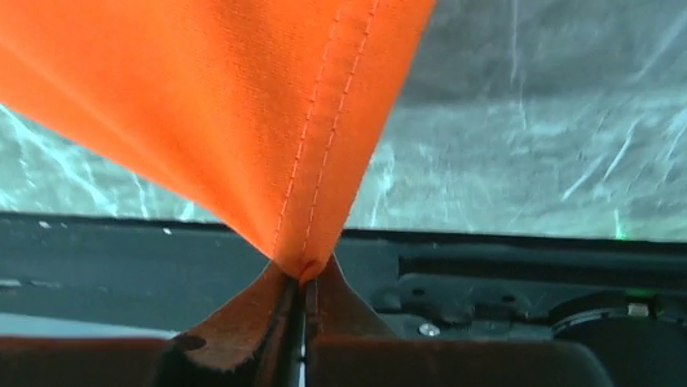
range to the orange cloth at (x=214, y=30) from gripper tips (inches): 2.8
